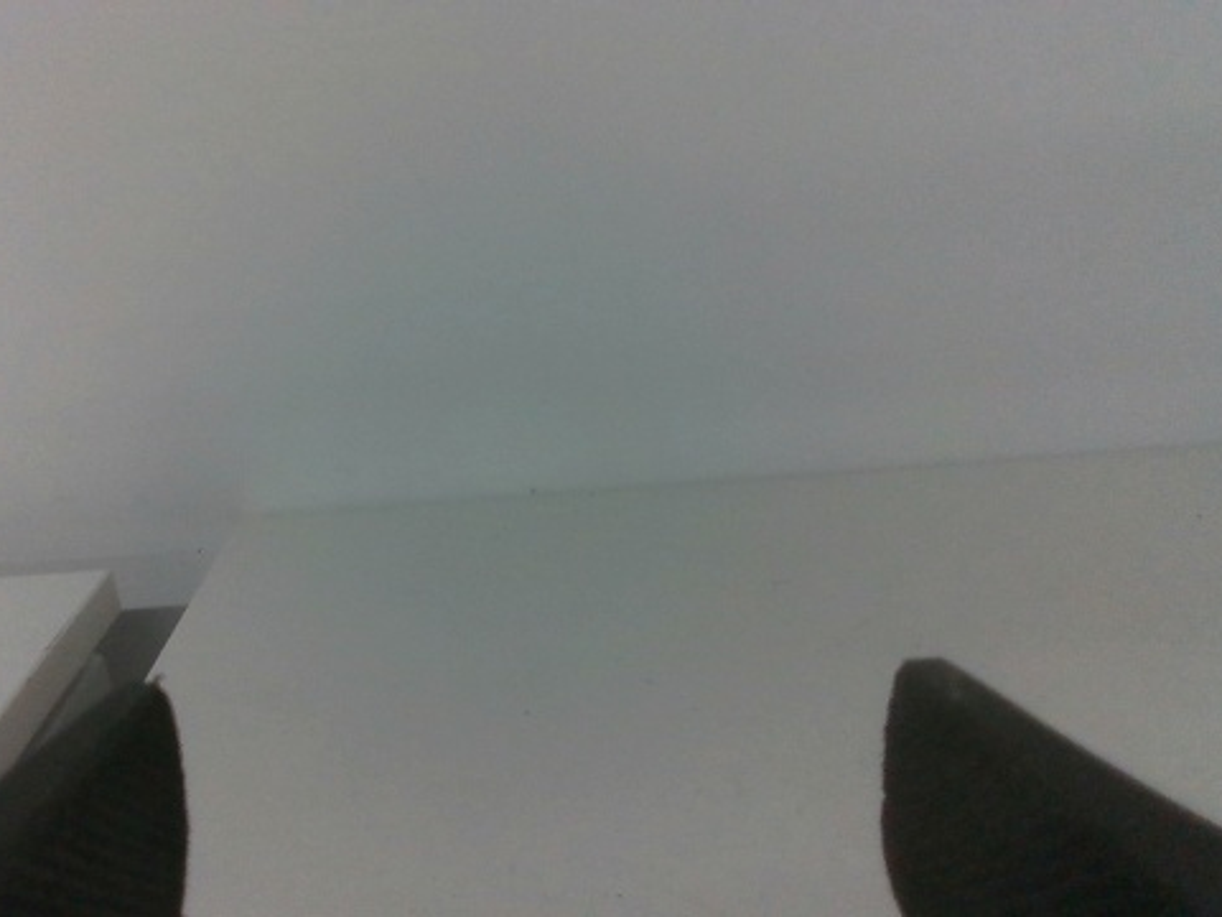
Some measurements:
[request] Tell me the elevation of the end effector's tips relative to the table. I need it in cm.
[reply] 20.4 centimetres
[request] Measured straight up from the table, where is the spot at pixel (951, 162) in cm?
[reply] 16.8 centimetres
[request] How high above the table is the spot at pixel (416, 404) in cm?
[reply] 6.0 centimetres
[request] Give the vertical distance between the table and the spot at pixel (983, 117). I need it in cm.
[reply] 18.8 centimetres
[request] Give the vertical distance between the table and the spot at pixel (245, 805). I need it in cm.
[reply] 0.0 centimetres
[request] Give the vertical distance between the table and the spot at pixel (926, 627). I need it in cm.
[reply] 0.0 centimetres
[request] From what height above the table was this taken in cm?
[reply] 27.9 centimetres
